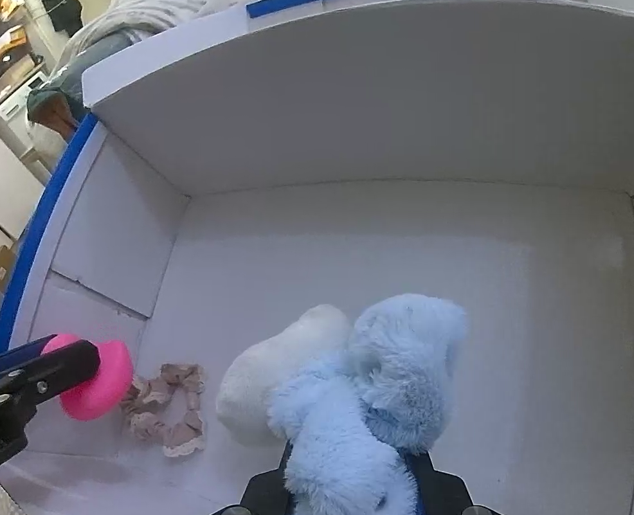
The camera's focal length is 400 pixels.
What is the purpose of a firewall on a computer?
A firewall monitors network traffic and blocks connections that are not permitted.
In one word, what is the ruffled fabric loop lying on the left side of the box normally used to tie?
Hair
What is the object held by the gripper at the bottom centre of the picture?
It is a fluffy, light blue plush item.
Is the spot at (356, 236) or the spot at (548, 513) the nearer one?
The spot at (548, 513)
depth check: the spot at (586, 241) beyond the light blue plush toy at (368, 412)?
Yes
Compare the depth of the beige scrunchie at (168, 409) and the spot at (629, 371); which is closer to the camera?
The spot at (629, 371)
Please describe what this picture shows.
The picture shows a white-walled box with blue edging that contains fluffy blue and white items and a fabric hair tie, with black gripper parts and a bright pink object visible at the edges.
